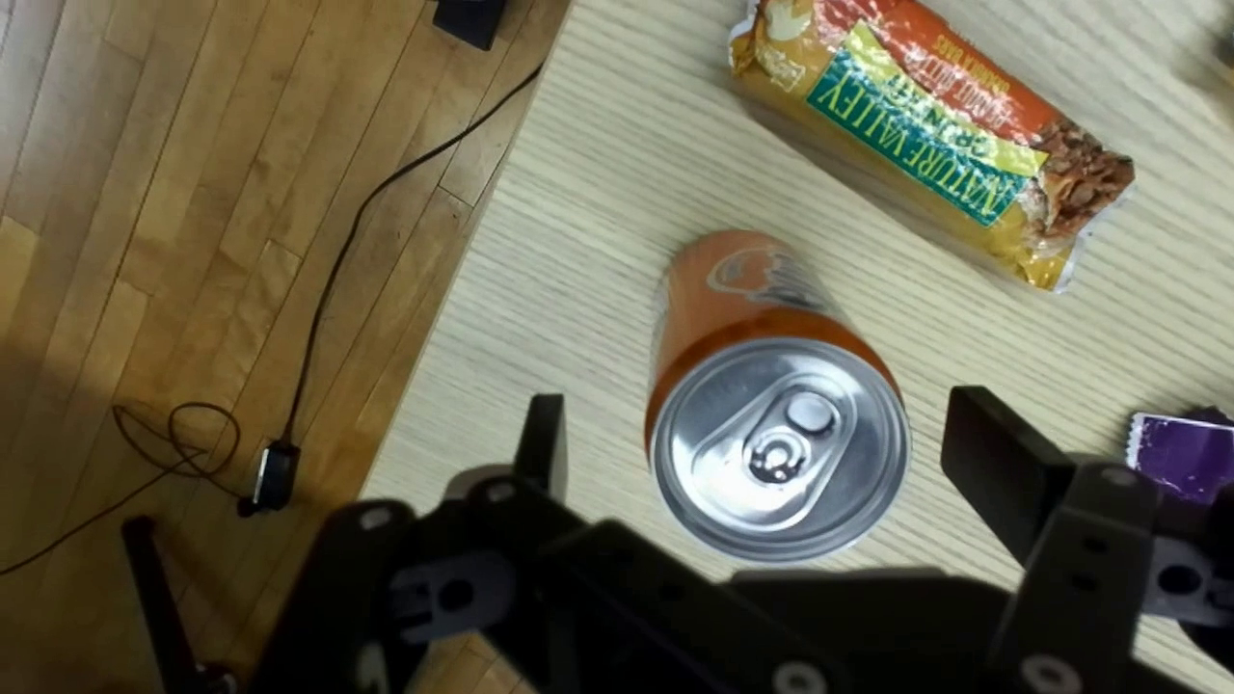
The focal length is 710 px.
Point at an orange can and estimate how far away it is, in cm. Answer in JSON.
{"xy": [777, 422], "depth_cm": 14.3}
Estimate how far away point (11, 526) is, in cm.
122.5
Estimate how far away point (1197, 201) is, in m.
0.223
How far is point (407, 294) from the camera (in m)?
1.031
